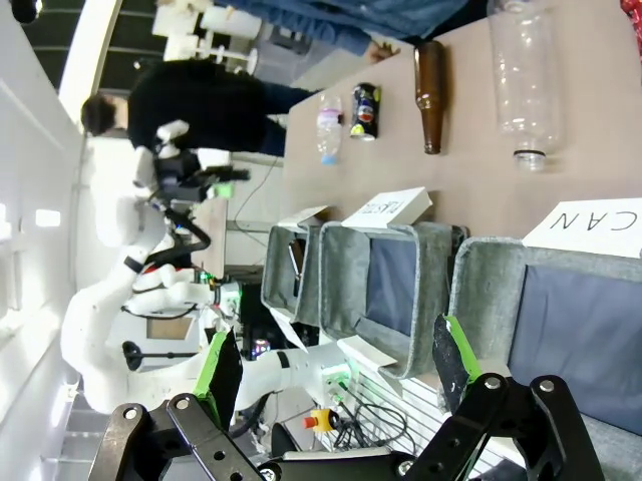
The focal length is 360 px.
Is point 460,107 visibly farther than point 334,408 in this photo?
No

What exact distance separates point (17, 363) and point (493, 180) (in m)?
3.672

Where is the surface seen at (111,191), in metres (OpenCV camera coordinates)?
(-0.405, -0.106, 0.620)

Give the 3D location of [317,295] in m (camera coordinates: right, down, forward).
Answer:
(-0.008, 0.102, 0.769)

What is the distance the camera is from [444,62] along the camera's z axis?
1.735ft

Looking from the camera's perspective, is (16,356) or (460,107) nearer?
(460,107)

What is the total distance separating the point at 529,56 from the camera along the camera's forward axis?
39.3 centimetres

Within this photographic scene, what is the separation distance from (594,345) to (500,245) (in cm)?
16.5

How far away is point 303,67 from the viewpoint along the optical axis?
121.99 inches

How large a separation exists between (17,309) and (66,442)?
1.688 meters

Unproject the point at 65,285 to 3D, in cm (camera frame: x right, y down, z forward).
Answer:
(-368.4, 54.9, 433.9)

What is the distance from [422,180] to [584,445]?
0.567 meters

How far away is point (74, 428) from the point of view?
3.224 meters

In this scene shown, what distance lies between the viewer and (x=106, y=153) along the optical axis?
204.19 inches

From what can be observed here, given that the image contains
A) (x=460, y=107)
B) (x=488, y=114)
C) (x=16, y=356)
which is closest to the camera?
(x=488, y=114)

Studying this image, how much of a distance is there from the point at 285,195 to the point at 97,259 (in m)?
5.323

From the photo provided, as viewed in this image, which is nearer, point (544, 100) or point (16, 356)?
point (544, 100)

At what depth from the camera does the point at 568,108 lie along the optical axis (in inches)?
13.84

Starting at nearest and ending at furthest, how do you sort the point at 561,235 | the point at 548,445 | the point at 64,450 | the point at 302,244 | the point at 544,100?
the point at 548,445 → the point at 561,235 → the point at 544,100 → the point at 302,244 → the point at 64,450

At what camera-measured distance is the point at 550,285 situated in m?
0.375

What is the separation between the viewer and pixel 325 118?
0.819m

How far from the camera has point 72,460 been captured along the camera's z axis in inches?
104.06

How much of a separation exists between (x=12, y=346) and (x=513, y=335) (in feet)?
11.648
